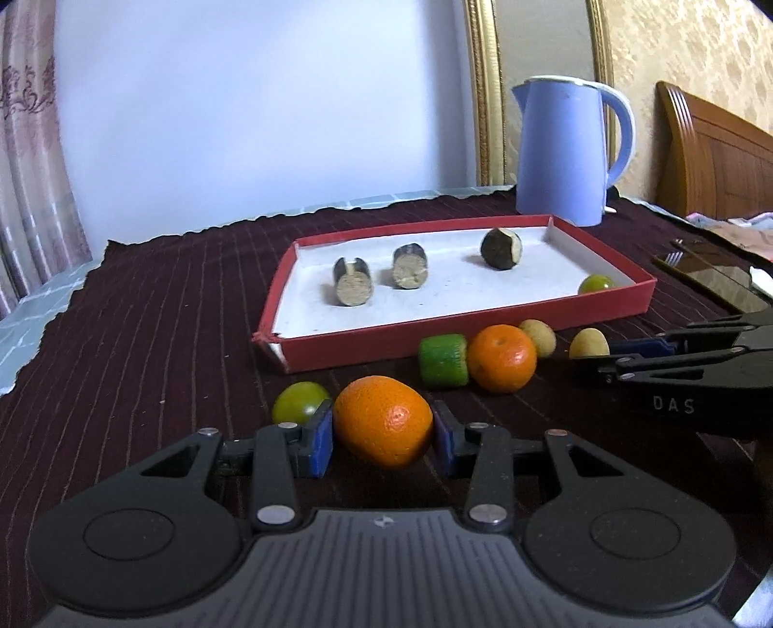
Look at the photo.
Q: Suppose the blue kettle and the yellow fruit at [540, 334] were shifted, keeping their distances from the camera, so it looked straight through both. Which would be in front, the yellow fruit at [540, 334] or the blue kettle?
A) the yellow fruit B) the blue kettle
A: A
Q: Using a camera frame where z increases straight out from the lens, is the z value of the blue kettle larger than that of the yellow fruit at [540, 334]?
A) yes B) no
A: A
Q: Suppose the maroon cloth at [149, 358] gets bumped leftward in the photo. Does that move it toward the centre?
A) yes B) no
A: B
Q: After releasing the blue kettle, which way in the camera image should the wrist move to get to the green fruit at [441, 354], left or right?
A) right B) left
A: B
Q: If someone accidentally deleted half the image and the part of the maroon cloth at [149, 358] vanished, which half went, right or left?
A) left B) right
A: A
